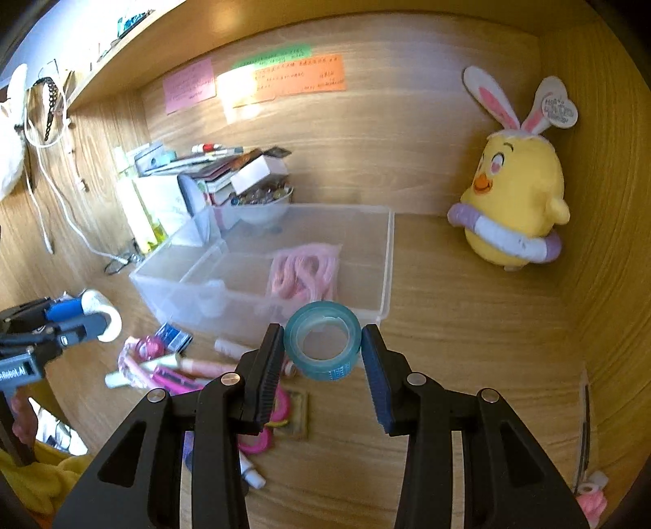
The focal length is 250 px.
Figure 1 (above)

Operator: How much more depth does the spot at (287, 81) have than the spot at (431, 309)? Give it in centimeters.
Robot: 7.9 cm
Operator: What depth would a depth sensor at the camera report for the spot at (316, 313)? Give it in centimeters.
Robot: 12.5 cm
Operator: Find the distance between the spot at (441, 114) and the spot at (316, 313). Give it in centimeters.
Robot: 34.9 cm
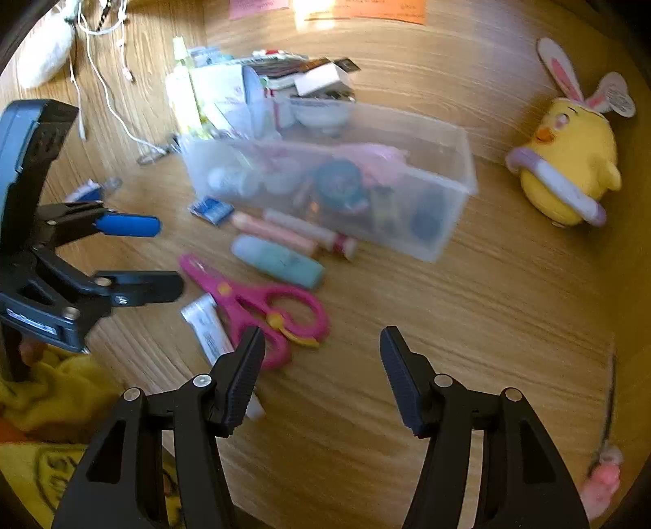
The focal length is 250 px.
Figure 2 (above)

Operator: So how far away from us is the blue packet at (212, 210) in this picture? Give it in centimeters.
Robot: 22.7 cm
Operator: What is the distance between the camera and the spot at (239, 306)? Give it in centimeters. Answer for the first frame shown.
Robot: 18.6 cm
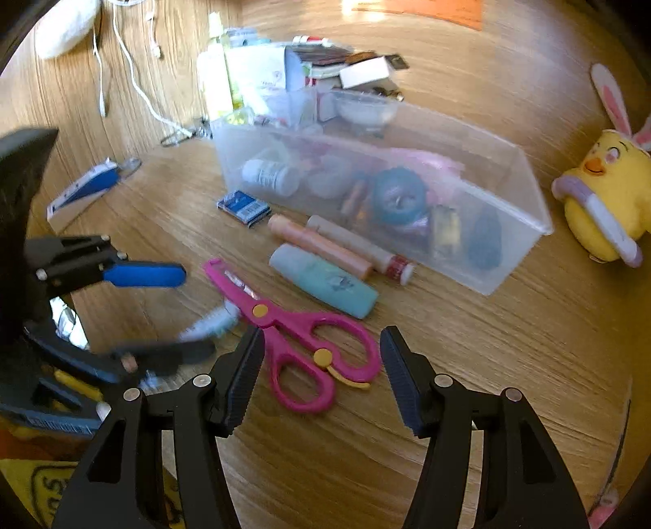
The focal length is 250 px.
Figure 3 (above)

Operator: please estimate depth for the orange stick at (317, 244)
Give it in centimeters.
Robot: 16.8 cm
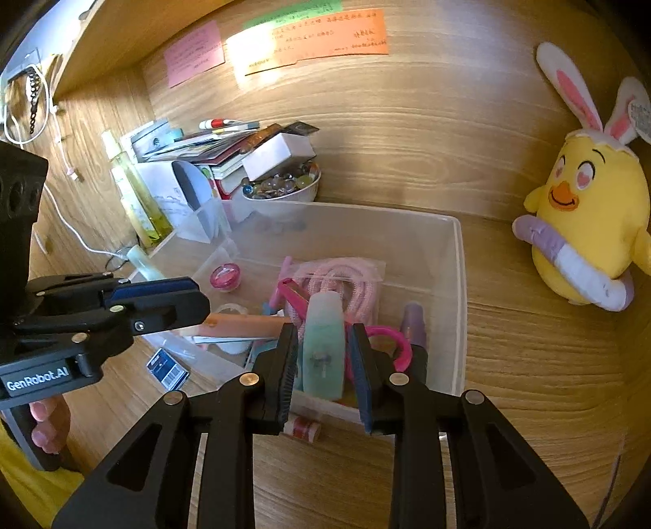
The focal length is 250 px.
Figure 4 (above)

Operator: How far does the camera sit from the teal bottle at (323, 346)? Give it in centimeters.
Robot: 13.8 cm
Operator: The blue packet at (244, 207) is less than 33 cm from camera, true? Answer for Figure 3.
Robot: Yes
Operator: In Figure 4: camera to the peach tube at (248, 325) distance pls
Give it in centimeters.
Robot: 16.0 cm
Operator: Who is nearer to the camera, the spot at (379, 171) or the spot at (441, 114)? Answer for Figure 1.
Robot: The spot at (441, 114)
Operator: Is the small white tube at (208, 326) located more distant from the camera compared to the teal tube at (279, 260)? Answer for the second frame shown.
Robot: No
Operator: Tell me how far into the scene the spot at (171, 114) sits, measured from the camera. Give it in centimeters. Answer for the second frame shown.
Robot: 39.0 cm
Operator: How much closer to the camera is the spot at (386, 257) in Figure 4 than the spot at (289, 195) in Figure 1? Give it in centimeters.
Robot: 16.7 cm
